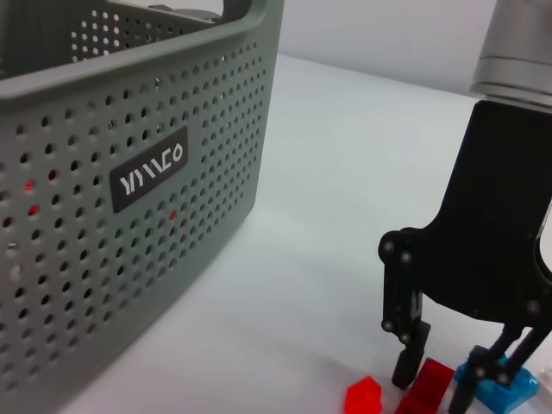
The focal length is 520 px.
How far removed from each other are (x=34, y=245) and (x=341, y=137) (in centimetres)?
42.4

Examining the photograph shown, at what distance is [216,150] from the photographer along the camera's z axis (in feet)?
0.975

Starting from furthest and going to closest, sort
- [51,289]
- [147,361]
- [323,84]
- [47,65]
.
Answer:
[323,84]
[47,65]
[147,361]
[51,289]

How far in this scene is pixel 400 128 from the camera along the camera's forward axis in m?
0.616

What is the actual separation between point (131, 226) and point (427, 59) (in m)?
0.655

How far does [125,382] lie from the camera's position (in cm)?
26.4

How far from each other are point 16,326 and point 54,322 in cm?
1.9

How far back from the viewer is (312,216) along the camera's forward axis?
0.422m

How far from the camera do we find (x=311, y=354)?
11.55 inches

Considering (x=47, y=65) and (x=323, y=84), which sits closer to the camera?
(x=47, y=65)

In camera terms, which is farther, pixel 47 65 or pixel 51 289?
pixel 47 65

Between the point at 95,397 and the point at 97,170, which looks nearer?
the point at 97,170

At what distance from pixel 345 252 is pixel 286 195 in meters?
0.088

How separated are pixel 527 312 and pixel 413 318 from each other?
2.12 inches

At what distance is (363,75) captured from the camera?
799 mm

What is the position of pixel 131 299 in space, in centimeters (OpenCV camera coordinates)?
(-6.8, 4.4, 26.0)

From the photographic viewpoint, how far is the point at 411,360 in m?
0.268

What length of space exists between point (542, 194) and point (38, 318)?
19.9 centimetres

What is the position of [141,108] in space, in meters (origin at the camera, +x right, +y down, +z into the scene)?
(-0.054, -0.042, 0.218)

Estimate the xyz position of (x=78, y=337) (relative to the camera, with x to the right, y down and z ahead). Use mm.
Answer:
(-84, 56, 233)

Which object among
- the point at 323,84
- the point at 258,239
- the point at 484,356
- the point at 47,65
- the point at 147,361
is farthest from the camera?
the point at 323,84

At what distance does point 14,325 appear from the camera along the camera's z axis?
0.197 m

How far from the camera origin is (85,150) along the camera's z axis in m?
0.197
